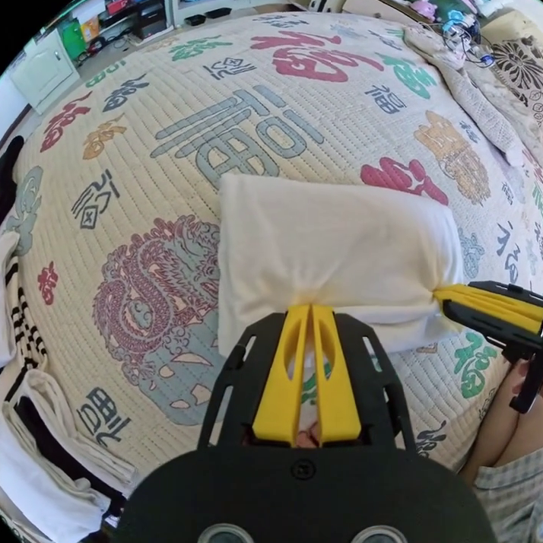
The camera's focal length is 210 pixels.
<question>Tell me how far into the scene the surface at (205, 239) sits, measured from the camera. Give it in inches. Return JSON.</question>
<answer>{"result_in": 8.5}</answer>
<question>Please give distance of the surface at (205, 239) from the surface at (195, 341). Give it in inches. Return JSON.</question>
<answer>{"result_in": 4.0}</answer>
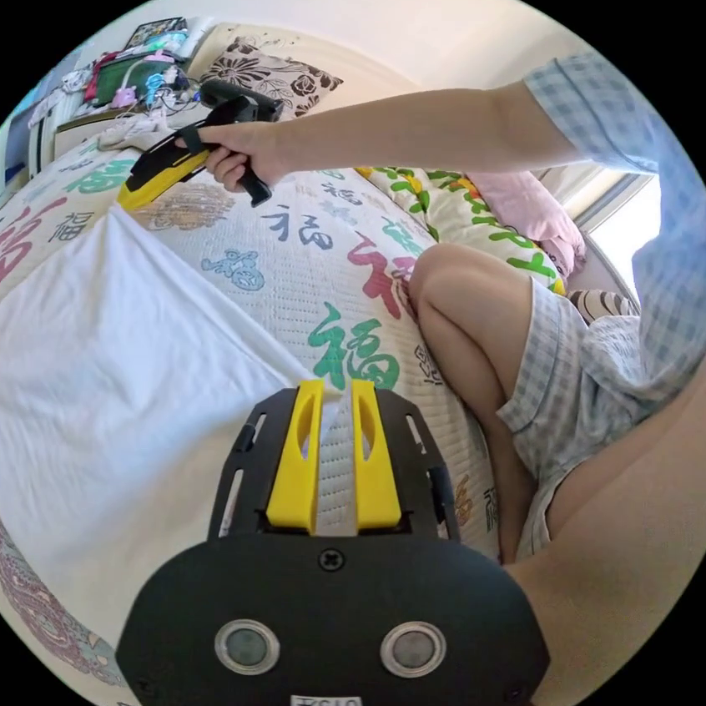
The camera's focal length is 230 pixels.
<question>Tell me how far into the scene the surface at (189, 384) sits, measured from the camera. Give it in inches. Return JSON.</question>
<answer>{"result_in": 6.6}</answer>
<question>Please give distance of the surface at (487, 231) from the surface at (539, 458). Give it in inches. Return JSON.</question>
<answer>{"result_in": 33.2}</answer>
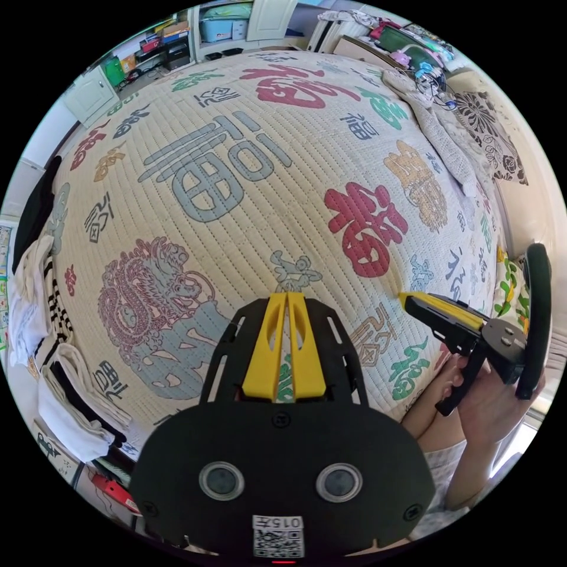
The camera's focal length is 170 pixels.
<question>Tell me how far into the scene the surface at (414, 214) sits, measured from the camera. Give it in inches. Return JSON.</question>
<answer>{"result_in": 9.0}</answer>
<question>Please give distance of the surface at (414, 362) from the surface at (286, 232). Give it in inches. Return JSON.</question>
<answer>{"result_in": 12.9}</answer>
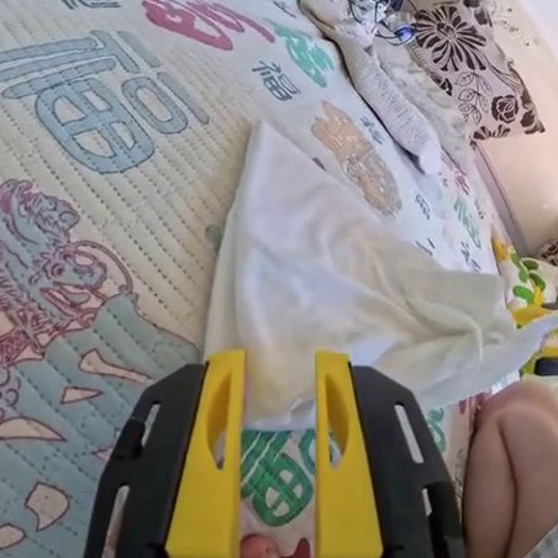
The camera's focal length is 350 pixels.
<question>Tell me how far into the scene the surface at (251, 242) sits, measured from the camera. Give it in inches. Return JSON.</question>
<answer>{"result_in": 10.6}</answer>
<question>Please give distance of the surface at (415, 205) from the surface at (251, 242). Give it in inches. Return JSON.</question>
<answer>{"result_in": 18.2}</answer>
